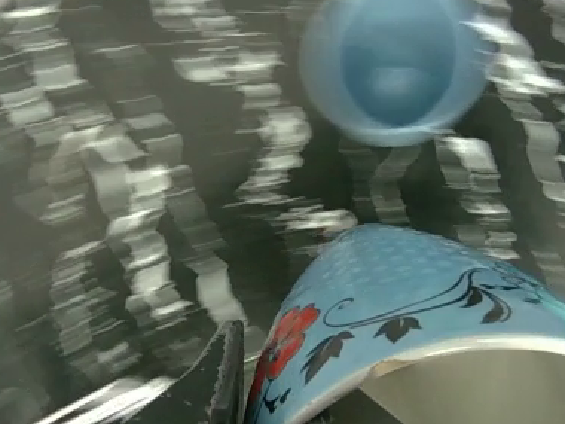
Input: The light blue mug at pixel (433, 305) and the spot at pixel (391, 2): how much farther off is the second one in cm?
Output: The depth gap between the light blue mug at pixel (433, 305) and the farther spot at pixel (391, 2) is 19.9 centimetres.
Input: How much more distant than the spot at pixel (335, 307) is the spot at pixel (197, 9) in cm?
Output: From the camera, the spot at pixel (197, 9) is more distant than the spot at pixel (335, 307) by 31.1 centimetres.
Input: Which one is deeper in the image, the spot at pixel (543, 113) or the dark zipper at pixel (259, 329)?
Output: I don't see any dark zipper in this image.
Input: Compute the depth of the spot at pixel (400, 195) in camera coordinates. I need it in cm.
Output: In camera coordinates, the spot at pixel (400, 195) has a depth of 39.4 centimetres.
